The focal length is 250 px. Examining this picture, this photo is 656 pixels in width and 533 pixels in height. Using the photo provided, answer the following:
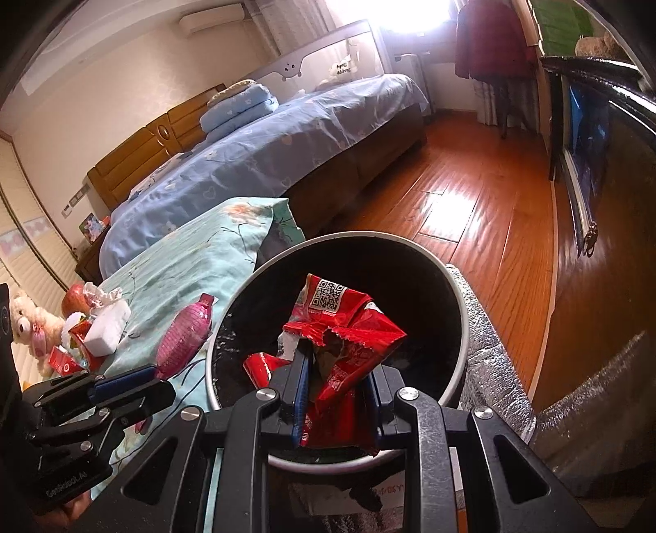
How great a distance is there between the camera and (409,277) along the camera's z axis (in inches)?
8.55

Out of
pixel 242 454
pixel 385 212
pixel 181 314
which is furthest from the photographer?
pixel 385 212

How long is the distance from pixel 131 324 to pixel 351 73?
1.909m

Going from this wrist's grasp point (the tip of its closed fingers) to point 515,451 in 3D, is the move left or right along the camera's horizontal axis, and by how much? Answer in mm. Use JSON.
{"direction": "right", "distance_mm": 51}

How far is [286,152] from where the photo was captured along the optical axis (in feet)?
2.383

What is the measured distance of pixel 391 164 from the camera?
52.16 inches

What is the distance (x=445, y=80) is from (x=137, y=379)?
2.581m

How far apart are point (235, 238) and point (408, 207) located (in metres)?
0.875

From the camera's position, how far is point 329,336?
99mm

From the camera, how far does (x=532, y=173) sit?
923 millimetres

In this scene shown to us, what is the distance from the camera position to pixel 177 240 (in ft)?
1.159

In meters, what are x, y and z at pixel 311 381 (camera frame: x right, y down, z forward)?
(-0.009, 0.042, 0.101)

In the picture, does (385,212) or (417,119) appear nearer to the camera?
(385,212)

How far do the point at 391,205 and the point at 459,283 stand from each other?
71.3 centimetres

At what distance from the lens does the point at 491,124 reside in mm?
1452

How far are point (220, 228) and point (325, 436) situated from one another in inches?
11.73

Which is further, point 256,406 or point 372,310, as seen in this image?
point 372,310

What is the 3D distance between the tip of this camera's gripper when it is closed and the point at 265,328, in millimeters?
132

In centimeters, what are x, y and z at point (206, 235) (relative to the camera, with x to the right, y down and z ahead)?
(-17.1, -6.2, 30.6)

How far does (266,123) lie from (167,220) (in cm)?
46.6

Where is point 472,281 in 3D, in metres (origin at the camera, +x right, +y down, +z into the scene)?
(0.414, 0.000, 0.675)

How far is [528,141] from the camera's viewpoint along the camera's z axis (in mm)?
1154

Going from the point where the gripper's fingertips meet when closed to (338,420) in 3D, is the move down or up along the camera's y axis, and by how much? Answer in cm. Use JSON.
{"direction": "down", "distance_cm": 1.9}

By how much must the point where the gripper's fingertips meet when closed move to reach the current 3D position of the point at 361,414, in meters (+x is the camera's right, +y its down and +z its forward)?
(0.010, 0.018, -0.036)

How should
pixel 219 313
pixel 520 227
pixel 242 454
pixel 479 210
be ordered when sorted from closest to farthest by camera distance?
pixel 242 454, pixel 219 313, pixel 520 227, pixel 479 210

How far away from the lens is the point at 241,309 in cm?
22.6
